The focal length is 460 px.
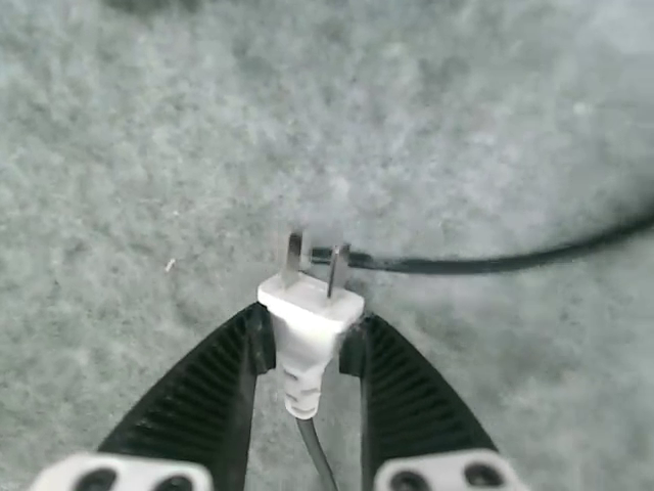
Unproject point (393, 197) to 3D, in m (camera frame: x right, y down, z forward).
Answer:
(0.014, -0.012, 0.112)

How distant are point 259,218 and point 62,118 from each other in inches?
1.98

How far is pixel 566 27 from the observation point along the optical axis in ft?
0.307

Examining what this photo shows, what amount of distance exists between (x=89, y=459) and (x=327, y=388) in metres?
0.081

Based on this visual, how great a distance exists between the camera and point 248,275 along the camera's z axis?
0.125m

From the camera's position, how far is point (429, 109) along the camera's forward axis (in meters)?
0.102

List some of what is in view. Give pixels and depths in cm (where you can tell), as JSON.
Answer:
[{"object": "white plug", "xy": [309, 308], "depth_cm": 11.0}, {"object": "black cord", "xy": [491, 261]}]

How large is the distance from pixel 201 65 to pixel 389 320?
8.0cm

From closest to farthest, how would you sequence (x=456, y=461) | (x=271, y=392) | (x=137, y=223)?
1. (x=456, y=461)
2. (x=137, y=223)
3. (x=271, y=392)

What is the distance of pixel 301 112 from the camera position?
0.341 ft

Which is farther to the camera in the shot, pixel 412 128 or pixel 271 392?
pixel 271 392

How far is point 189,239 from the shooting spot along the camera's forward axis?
0.120 metres

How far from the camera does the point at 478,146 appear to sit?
0.106 m

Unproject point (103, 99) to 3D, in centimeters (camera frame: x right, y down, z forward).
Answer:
(-5.3, -3.3, 10.5)

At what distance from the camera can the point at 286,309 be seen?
112mm

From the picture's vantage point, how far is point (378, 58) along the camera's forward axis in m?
0.098

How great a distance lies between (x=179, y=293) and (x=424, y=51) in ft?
0.288
